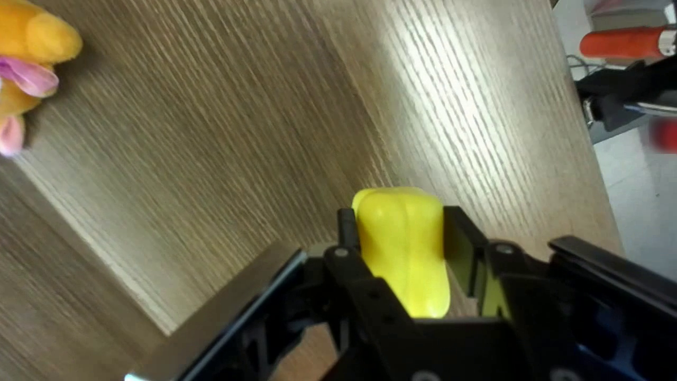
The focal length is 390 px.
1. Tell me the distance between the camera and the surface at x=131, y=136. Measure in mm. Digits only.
207
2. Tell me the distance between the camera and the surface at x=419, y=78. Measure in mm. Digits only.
211
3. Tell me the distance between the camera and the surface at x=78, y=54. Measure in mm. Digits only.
191
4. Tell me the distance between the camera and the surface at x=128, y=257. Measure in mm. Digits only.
230
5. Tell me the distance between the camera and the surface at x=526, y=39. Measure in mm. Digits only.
210
